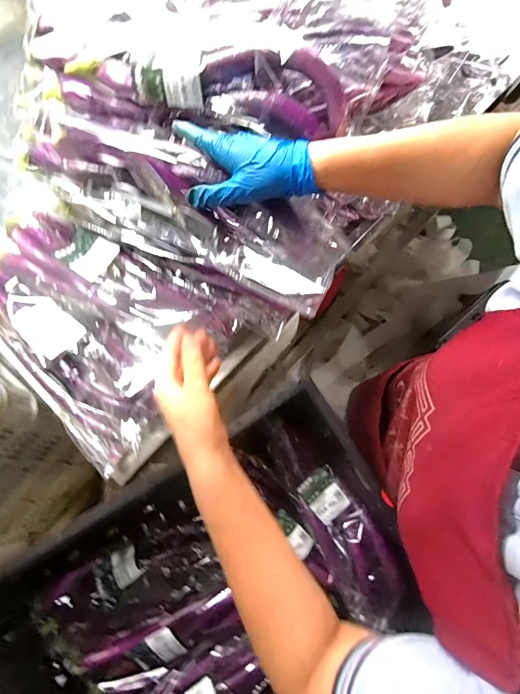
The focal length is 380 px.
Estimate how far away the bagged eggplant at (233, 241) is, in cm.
43.3
